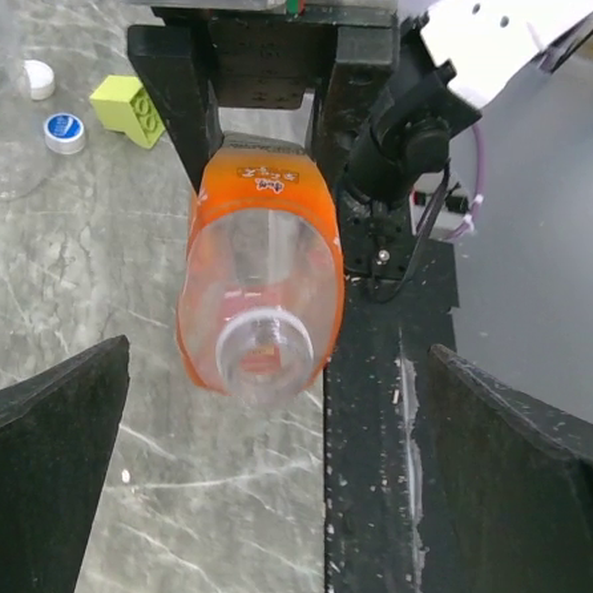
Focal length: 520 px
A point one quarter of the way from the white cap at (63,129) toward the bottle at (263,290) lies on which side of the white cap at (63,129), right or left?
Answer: right
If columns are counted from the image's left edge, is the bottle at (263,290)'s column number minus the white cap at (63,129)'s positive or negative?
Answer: positive
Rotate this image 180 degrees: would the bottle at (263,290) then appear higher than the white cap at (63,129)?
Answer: yes
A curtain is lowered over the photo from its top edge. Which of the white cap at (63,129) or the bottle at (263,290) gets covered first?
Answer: the white cap
